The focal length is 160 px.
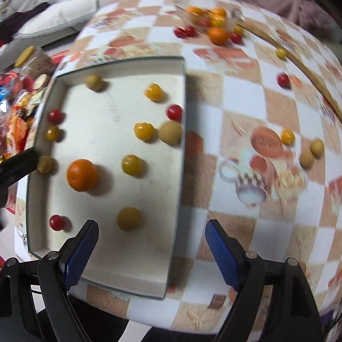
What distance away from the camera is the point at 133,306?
161 millimetres

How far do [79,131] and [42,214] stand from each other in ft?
0.47

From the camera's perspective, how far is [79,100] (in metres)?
0.21

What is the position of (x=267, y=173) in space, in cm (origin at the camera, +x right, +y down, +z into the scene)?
(12.4, 0.2, 18.0)

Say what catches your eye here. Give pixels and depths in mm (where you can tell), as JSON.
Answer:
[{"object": "tan fruit", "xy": [128, 219], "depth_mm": 158}, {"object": "shallow white tray", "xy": [181, 184]}]

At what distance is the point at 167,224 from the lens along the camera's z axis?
0.18 meters

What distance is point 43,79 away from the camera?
1.245 ft

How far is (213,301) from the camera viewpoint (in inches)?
6.24

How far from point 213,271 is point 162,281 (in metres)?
0.07

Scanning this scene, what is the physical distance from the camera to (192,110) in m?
0.20

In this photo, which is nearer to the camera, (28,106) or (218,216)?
(218,216)

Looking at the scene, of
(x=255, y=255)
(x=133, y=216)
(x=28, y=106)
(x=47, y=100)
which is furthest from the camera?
(x=28, y=106)

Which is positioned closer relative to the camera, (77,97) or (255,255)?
(255,255)

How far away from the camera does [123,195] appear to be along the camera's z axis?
7.20 inches

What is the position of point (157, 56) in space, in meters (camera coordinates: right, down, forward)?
(-0.012, -0.151, 0.174)

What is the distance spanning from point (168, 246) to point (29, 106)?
564 mm

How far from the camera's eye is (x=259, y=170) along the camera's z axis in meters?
0.18

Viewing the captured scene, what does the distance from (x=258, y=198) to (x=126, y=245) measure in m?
0.17
